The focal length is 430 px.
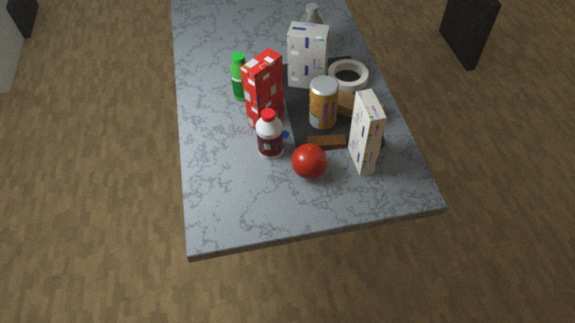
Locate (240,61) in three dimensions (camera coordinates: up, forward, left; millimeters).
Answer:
(239, 1028, 111)

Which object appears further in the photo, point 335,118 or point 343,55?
point 343,55

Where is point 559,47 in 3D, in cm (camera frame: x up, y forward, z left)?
(63.7, 240.3, -151.5)

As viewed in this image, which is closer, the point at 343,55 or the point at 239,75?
the point at 239,75

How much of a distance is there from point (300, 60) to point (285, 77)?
0.355 ft

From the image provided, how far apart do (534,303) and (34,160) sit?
84.99 inches

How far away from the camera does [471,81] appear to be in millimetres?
2249

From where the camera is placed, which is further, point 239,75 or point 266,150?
point 239,75

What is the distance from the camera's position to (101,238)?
1.742 metres

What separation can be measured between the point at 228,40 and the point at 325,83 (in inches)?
17.24

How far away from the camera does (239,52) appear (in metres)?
1.039

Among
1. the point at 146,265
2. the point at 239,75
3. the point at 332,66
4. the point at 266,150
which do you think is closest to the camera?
the point at 266,150

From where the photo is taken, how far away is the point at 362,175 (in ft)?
3.175

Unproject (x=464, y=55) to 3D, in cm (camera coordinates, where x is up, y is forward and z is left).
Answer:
(56.0, 227.9, -93.6)

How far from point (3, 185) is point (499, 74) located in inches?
97.21

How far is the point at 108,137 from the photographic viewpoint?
2.068 m

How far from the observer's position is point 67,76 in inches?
92.10

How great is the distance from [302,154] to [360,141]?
0.126m

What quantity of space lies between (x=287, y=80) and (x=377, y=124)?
39.9 centimetres

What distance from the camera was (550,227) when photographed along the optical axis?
1727 mm

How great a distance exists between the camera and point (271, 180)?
967 millimetres

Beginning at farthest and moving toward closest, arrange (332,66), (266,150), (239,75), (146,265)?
1. (146,265)
2. (332,66)
3. (239,75)
4. (266,150)

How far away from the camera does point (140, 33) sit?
255.8cm
